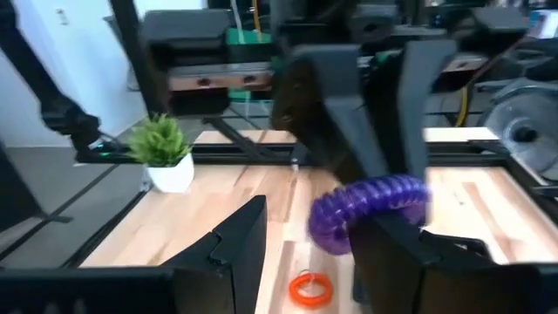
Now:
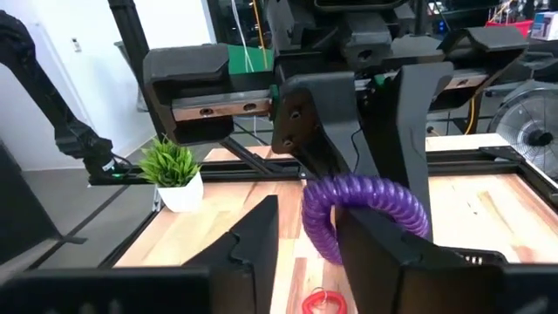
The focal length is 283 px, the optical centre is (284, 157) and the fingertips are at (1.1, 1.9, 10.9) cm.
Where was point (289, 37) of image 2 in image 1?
[294, 6]
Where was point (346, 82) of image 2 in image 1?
[351, 55]
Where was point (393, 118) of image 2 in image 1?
[395, 95]
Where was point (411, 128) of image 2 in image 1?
[414, 106]
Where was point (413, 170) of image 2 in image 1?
[415, 151]
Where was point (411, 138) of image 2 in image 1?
[413, 116]
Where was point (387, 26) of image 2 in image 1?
[394, 0]
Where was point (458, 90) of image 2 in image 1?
[457, 73]
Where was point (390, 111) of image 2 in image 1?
[389, 87]
